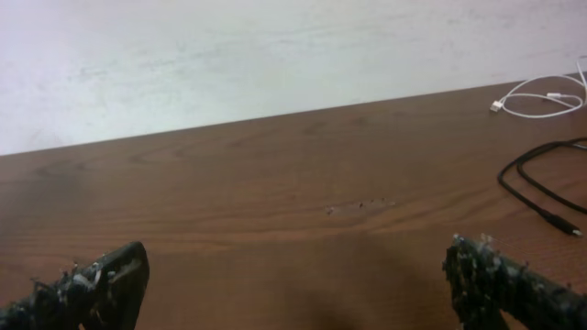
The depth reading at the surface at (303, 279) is 11.1 inches.
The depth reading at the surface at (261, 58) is 22.2 inches.
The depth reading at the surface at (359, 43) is 21.6 inches.
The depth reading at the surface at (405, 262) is 11.0 inches.
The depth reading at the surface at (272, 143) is 20.5 inches.
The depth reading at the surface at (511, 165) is 14.6 inches.
